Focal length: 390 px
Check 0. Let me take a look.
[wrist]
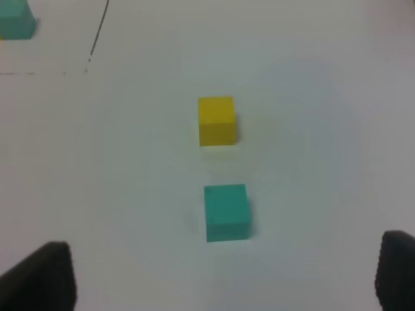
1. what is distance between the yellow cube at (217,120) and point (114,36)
~238 mm
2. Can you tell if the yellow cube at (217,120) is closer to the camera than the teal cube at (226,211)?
no
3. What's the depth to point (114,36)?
~555 mm
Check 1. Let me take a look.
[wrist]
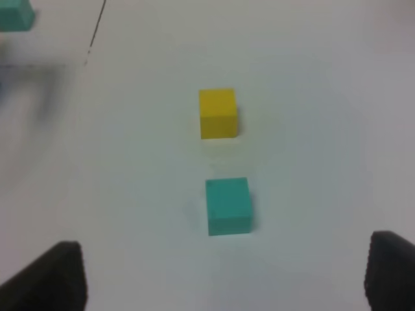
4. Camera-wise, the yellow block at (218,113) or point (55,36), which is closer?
the yellow block at (218,113)
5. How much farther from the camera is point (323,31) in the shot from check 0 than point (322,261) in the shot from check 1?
224 mm
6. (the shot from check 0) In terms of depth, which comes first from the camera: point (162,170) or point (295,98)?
point (162,170)
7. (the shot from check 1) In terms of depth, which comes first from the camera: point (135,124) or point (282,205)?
point (282,205)
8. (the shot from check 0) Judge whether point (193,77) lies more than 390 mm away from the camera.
yes
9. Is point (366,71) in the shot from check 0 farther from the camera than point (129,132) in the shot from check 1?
yes
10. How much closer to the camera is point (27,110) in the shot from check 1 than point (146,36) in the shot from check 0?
106 mm
